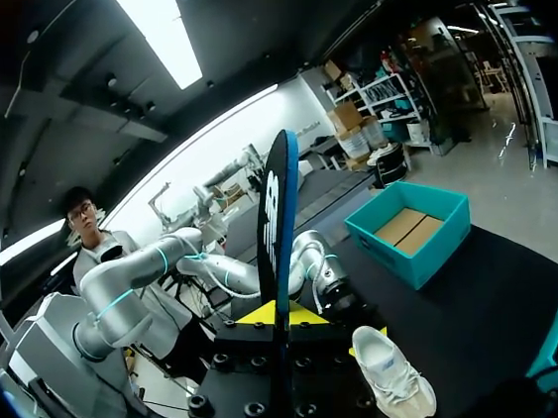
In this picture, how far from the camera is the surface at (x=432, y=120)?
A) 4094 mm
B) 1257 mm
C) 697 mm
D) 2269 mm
D

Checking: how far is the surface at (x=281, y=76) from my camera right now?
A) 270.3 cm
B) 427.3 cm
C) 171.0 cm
B

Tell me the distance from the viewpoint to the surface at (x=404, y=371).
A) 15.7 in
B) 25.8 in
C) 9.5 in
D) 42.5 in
C

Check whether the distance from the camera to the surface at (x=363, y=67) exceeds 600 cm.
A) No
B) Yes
A

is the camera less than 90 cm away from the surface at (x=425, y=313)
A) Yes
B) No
A

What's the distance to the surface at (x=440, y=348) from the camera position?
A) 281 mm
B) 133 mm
A

